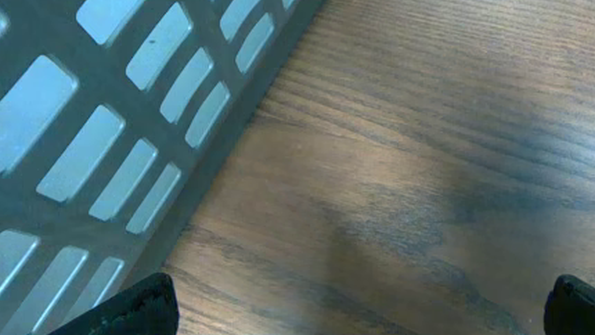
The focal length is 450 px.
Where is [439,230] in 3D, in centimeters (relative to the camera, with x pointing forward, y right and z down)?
(18.6, 6.0, 2.7)

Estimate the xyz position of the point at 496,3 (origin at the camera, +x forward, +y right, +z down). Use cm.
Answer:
(22.1, 10.5, -8.7)

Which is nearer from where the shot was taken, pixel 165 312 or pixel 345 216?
pixel 165 312

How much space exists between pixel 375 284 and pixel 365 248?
1.5cm

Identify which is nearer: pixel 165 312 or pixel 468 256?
pixel 165 312

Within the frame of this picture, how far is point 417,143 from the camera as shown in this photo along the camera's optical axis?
20.3cm

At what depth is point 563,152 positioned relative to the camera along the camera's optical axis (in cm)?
18.6

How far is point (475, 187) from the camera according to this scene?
18.9 cm

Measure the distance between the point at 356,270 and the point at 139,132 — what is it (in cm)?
10.0

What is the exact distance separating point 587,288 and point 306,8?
19.4cm

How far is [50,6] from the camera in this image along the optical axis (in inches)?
4.21

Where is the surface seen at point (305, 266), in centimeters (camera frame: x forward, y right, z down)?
(19.3, 0.4, 4.1)

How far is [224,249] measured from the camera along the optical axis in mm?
203

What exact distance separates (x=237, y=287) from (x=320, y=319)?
3.8 cm

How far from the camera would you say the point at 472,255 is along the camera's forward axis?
0.18m

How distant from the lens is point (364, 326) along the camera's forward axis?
180mm

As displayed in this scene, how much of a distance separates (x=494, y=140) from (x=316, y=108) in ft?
0.28

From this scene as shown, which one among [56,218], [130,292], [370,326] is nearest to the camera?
[130,292]

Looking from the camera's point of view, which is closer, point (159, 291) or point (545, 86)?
point (159, 291)

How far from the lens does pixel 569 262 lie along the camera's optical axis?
0.559ft

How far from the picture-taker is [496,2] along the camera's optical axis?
22.2 cm

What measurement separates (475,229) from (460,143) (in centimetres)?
4.0

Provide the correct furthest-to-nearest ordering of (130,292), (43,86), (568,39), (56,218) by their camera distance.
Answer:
(43,86) → (568,39) → (56,218) → (130,292)
